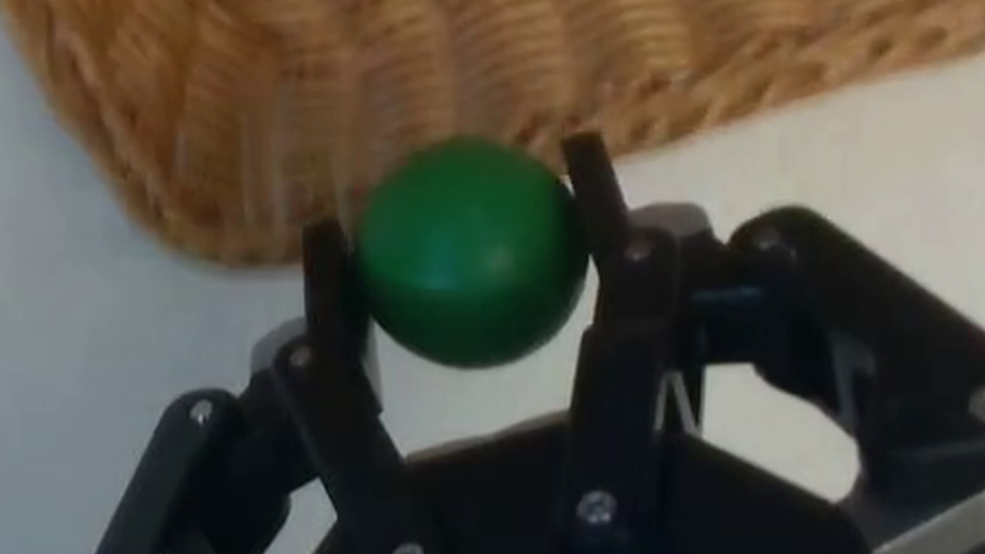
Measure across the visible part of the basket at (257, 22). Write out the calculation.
Actual size ~ 19.1 cm
Edge pixels: (31, 67), (916, 67)
Apparent size = 916 - 31 = 885 px
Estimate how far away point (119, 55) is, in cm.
29.6
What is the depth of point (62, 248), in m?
0.389
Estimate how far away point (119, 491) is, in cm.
44.6
